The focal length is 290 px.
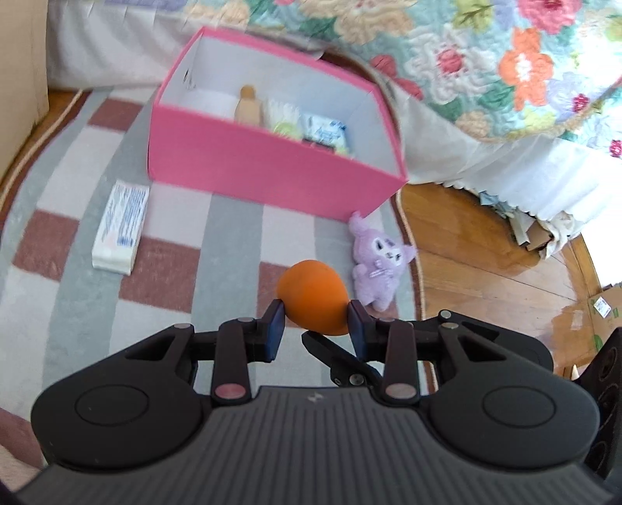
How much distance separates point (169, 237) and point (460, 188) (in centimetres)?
63.8

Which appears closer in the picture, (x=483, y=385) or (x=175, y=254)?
(x=483, y=385)

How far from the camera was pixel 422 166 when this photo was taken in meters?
0.50

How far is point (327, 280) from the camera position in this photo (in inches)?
5.98

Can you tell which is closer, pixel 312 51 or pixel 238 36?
pixel 238 36

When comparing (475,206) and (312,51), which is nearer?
(312,51)

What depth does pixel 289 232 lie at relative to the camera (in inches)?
13.38

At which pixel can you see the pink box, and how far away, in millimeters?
(268, 171), 289 millimeters

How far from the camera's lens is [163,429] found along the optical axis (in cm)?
4.4

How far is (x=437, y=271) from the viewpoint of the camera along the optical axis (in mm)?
455

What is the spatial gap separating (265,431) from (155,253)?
24.6 cm

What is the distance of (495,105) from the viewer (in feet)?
1.20

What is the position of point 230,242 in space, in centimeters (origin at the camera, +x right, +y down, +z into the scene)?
(-8.7, 0.3, 29.6)

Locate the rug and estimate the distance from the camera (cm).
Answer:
[163, 249], 25.5 cm

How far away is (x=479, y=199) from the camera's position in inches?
28.53

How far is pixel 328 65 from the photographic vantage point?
373 mm

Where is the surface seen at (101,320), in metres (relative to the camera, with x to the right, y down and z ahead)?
(-0.181, 0.068, 0.192)

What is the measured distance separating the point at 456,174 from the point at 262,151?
1.432 feet

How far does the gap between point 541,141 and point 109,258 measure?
0.81 metres
